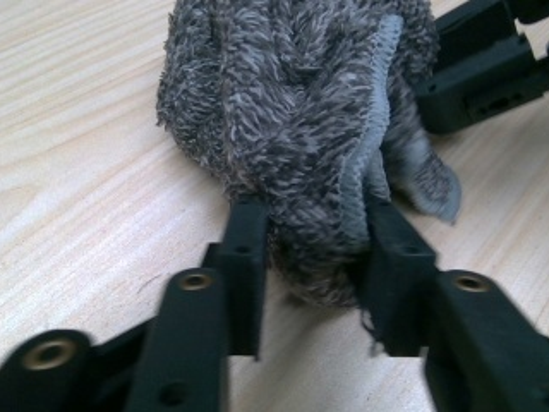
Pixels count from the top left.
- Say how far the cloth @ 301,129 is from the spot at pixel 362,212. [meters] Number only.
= 0.025
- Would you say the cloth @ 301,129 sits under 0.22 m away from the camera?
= yep
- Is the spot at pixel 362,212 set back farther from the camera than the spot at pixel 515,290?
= nope
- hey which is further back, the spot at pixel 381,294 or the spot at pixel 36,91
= spot at pixel 36,91
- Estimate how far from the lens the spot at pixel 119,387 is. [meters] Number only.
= 0.061
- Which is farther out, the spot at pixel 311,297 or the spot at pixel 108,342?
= spot at pixel 311,297
